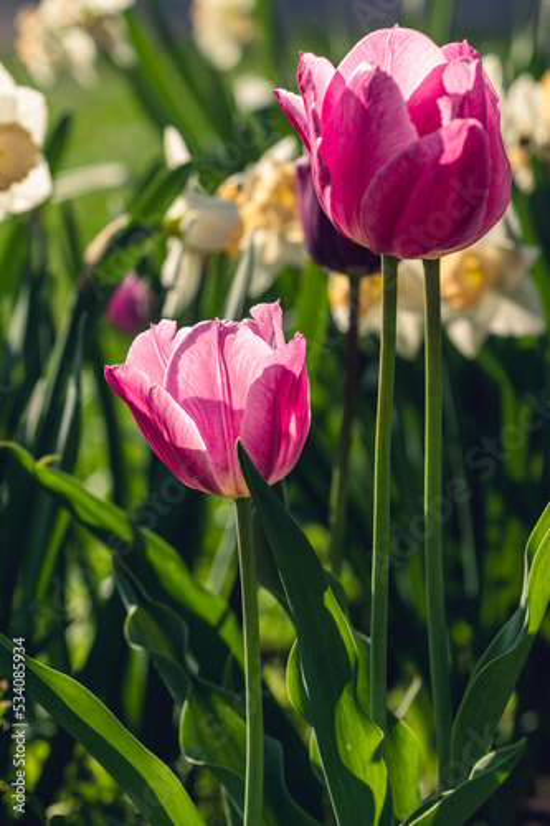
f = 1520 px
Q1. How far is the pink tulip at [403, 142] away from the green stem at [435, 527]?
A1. 11.7 centimetres

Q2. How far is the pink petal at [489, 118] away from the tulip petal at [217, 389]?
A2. 10.8 centimetres

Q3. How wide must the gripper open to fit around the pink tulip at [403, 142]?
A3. 6.2 centimetres

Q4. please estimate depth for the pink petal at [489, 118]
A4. 42.7 centimetres

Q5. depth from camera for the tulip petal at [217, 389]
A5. 43.3 centimetres

